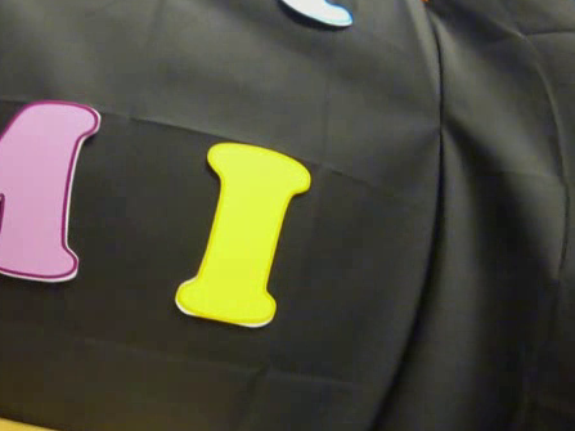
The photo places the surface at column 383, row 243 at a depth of 71cm.
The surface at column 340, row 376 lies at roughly 68cm from the camera.
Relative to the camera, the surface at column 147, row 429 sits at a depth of 57cm.
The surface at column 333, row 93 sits 70cm from the camera.
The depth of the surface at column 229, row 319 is 61cm.
